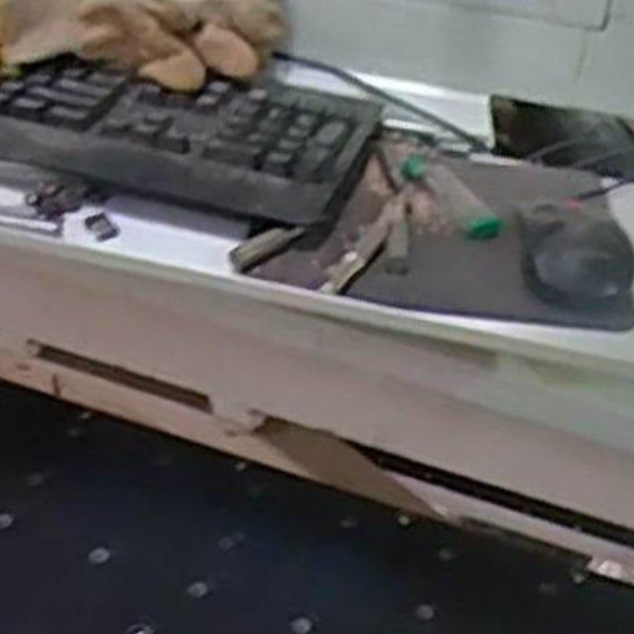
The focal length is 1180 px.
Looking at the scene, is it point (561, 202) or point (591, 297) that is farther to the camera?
point (561, 202)

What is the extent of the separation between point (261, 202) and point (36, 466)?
0.271 m

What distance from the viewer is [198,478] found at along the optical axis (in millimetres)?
813

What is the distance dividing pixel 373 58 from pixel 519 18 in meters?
0.093

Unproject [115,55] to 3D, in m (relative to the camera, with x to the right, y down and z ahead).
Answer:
(-0.125, -0.162, 0.739)

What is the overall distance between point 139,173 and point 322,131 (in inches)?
4.51

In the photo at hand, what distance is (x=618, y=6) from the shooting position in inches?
28.59

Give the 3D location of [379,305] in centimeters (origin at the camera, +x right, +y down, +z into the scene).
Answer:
(3.3, -0.6, 62.5)

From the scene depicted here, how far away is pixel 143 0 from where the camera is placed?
758mm

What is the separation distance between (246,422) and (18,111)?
51.7 centimetres

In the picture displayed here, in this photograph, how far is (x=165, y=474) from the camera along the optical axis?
0.809 m

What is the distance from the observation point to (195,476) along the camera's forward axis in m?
0.814

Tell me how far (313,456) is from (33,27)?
0.624 m

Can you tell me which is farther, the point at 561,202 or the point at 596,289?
the point at 561,202

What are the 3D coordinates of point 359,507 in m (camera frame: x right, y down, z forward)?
(0.029, 0.131, 0.801)

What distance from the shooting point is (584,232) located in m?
0.627

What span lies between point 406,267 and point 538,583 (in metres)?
0.252

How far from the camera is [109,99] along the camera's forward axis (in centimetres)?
71.3

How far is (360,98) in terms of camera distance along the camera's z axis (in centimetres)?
74.7

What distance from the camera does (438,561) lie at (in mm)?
769
